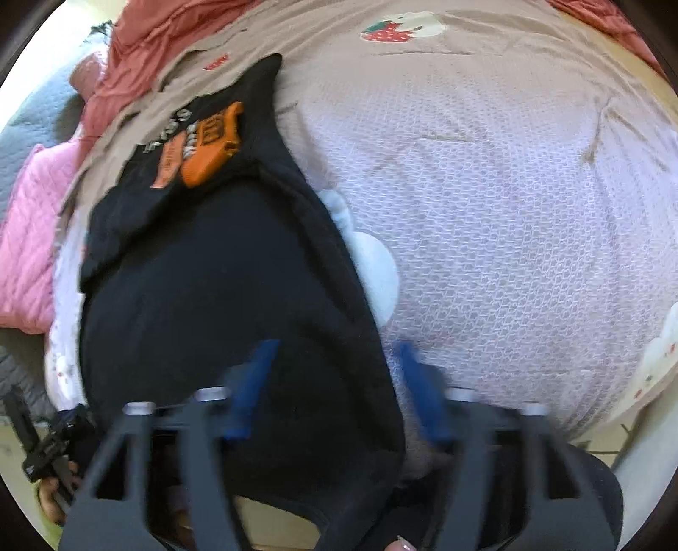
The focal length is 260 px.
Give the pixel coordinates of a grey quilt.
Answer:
(38, 110)

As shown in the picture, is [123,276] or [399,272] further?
[123,276]

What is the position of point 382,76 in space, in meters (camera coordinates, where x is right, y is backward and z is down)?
(0.037, -0.163, -0.166)

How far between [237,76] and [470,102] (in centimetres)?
29.5

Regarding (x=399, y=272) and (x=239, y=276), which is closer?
(x=399, y=272)

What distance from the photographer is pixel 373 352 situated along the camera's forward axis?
11.0 cm

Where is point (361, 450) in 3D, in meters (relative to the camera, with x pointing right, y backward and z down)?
(0.012, -0.104, 0.082)

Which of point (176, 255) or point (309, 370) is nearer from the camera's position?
point (309, 370)

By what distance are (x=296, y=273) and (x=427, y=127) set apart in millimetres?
122

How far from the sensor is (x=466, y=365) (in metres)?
0.105

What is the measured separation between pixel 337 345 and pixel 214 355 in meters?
0.082

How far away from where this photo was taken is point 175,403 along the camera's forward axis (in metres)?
0.146

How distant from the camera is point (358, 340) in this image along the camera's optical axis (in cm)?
11.4

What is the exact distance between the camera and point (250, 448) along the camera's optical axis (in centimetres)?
12.1

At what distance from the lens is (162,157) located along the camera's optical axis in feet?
0.746

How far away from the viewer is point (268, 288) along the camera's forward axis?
14.0cm

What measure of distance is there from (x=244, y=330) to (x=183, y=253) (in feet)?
0.298

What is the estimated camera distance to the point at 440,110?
137 millimetres
